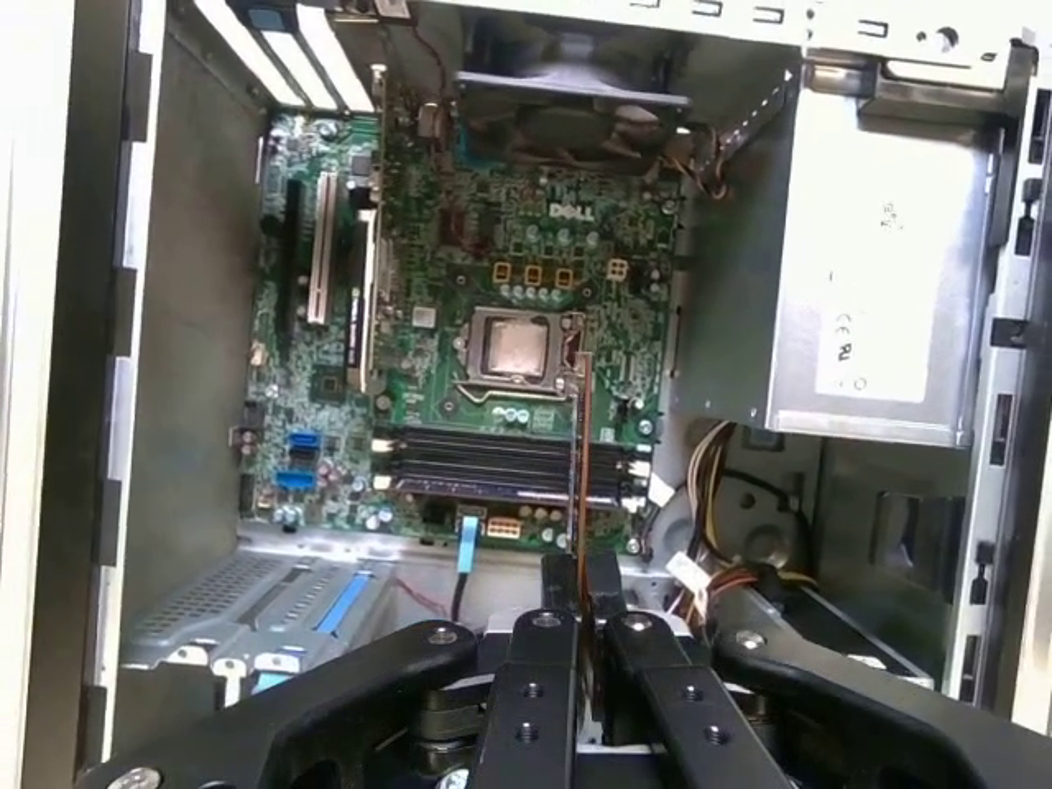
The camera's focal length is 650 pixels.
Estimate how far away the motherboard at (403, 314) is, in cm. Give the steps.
True span ~ 24.3 cm
Edge pixels: (257, 297), (664, 345)
Span in the image = sqrt((664 - 257)**2 + (345 - 297)**2) = 410 px
Distance from the camera = focal length * true span / span in the image = 650 * 24.3 / 410 = 38.5 cm
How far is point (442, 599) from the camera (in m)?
0.41
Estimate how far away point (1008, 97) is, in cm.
23.4
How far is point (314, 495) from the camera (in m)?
0.39
